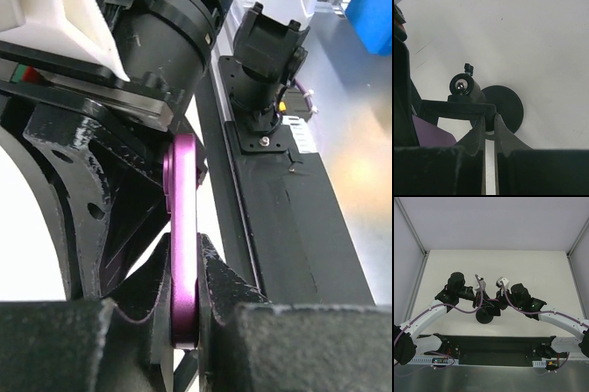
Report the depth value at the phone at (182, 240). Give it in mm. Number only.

106

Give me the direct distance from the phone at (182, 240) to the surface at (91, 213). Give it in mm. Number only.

54

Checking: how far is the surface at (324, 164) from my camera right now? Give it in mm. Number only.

507

